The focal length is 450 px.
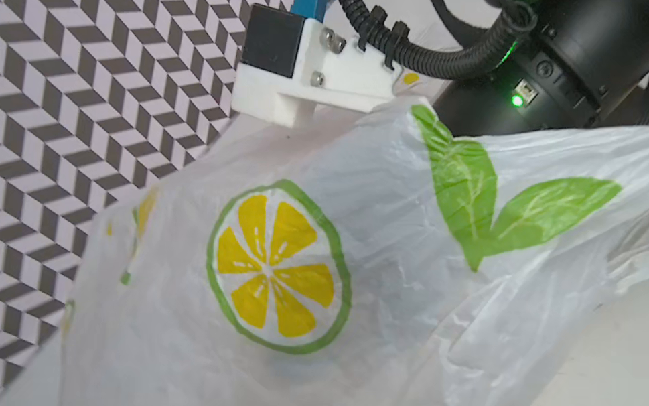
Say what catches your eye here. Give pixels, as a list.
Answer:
- film (303, 333)

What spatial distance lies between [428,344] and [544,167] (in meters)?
0.066

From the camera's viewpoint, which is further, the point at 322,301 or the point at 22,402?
the point at 22,402

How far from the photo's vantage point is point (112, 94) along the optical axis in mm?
569

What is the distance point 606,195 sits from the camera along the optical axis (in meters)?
0.127

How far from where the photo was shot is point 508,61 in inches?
6.02

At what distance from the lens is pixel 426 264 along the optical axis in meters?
0.145

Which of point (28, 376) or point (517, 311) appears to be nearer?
point (517, 311)

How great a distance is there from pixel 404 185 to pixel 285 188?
0.044m

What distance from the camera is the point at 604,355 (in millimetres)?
287

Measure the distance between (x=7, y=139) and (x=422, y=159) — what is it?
1.697 feet

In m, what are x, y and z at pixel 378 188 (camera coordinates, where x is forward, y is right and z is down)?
(0.146, 0.019, -0.004)

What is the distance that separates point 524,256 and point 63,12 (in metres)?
0.543

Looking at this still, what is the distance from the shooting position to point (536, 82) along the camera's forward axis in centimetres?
14.8

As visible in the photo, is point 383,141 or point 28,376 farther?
point 28,376

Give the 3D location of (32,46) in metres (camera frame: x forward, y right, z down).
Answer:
(0.504, -0.293, -0.150)

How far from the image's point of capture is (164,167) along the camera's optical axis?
2.097 ft

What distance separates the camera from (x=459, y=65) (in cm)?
15.8
